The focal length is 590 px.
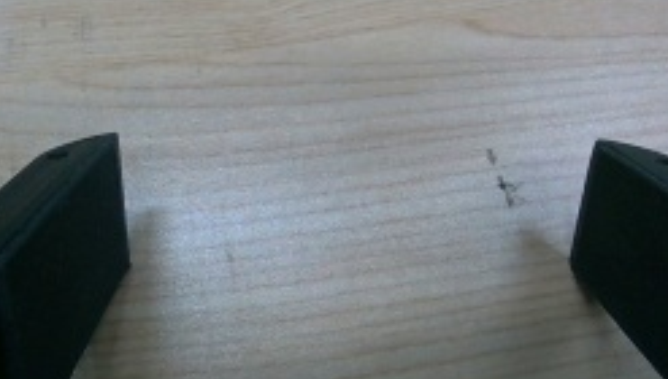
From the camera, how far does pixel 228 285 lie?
101 mm

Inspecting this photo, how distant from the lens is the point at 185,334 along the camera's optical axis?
0.320ft

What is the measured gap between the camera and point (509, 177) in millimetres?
112

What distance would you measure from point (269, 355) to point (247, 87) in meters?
0.05

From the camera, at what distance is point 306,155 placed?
11.2 centimetres

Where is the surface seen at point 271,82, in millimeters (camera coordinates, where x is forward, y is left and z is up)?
(118, 13, 22)

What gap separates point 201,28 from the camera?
0.403ft

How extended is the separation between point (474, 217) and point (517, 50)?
4.0 cm

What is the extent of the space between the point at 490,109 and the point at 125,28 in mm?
78

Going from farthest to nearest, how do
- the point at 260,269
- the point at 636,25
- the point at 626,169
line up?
the point at 636,25 → the point at 260,269 → the point at 626,169

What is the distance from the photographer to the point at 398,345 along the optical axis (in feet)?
0.32

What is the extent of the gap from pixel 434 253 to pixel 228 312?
3.7 centimetres

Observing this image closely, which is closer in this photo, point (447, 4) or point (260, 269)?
point (260, 269)

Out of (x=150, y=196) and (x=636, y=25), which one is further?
(x=636, y=25)

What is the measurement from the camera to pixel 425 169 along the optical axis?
0.367 ft

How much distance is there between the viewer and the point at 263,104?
116 mm

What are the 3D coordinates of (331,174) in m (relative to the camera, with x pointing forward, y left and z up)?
(0.110, 0.001, 0.003)

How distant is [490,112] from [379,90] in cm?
2.2

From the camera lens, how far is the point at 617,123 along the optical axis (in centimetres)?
11.8

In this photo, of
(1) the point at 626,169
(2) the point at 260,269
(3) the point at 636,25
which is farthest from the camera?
(3) the point at 636,25

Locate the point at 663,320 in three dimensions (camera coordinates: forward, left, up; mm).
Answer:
(76, -41, -16)

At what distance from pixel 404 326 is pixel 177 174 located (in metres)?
0.05

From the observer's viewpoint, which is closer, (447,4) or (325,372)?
(325,372)
